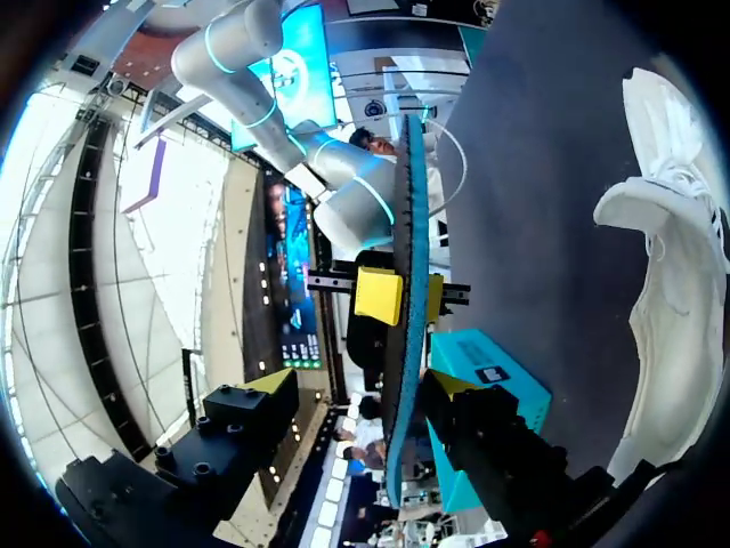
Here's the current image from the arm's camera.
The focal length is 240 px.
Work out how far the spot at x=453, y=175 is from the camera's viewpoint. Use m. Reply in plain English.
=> The depth is 0.69 m.
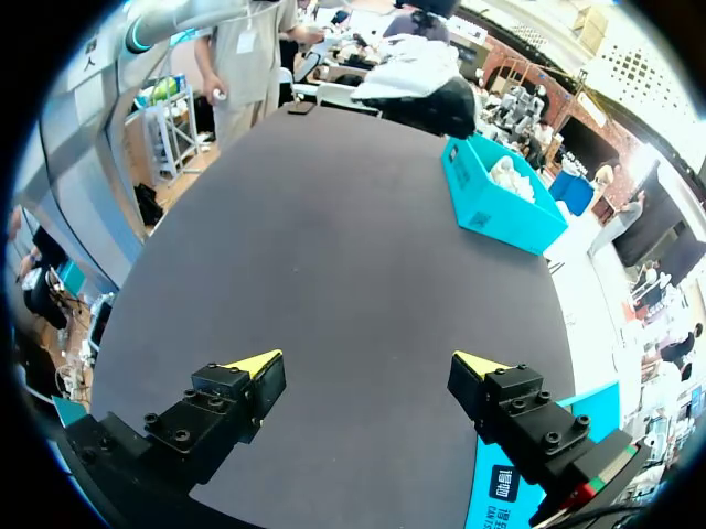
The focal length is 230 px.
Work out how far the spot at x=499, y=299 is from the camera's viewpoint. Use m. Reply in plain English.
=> The depth is 0.42 m.
